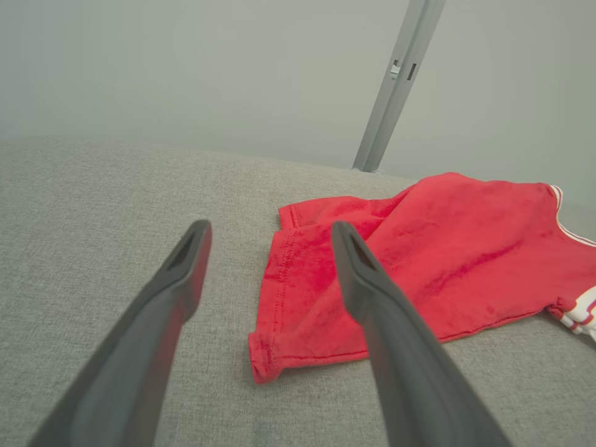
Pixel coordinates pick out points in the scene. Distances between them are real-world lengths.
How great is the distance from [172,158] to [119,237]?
0.172 meters

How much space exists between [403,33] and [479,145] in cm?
35.9

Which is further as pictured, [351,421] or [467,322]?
[467,322]

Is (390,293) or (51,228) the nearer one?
(390,293)

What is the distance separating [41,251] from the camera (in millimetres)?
208

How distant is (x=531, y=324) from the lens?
268 mm

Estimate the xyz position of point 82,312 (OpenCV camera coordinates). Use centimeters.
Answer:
(-13.9, 5.8, 18.1)

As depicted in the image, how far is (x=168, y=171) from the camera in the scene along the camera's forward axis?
0.340 meters

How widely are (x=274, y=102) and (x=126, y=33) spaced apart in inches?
13.00

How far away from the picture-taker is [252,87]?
2.119ft

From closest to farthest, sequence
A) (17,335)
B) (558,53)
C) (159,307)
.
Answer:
(159,307), (17,335), (558,53)

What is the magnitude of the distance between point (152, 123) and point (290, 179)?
0.458m

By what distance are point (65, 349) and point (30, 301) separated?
4.7 centimetres

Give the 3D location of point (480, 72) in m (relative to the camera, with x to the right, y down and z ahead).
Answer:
(0.408, -0.338, 0.705)

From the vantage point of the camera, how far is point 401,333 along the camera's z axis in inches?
2.77

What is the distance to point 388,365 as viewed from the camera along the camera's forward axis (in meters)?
0.068

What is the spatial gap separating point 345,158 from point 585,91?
1.934ft

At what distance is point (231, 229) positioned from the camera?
0.275 meters

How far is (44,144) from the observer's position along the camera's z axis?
13.57 inches

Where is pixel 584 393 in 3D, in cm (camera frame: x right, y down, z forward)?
(20.3, 12.0, 22.9)

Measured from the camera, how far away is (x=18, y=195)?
251 mm

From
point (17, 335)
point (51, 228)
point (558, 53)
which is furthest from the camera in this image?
point (558, 53)

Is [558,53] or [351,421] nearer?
[351,421]
